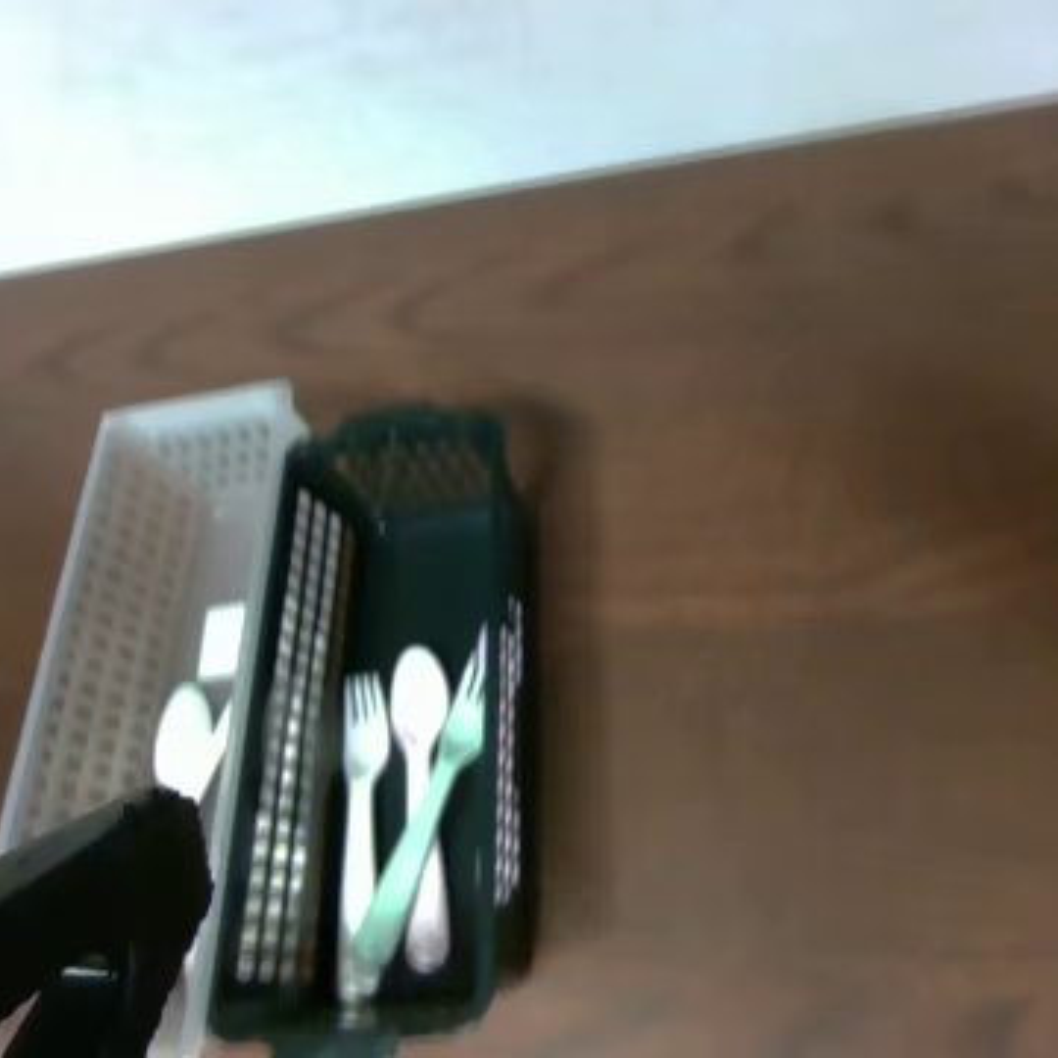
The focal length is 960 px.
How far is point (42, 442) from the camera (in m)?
0.688
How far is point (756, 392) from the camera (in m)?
0.573
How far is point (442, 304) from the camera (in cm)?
66.1
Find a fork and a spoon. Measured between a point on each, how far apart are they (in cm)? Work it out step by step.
Fork: at (368, 724), depth ≈ 51.8 cm
Spoon: at (421, 686), depth ≈ 51.8 cm
Offset across the image ≈ 3.6 cm
Depth offset = 51.8 − 51.8 = 0.0 cm
Distance = √(offset across the image² + depth offset²) = √(3.6² + 0.0²) = 3.6 cm
